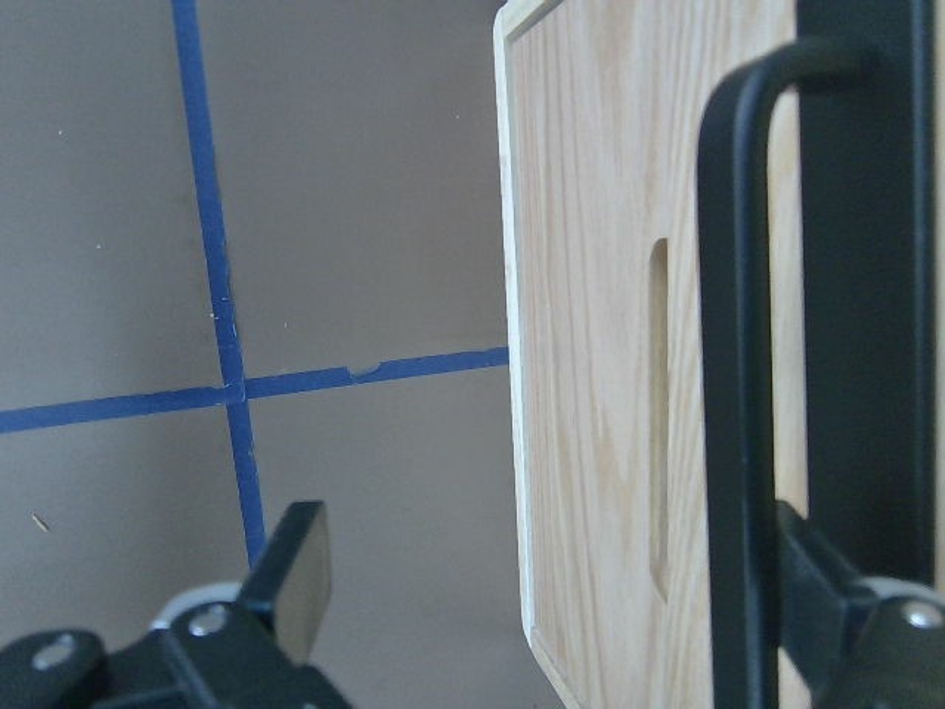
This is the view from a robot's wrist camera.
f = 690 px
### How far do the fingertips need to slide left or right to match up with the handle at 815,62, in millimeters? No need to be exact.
Right 50 millimetres.

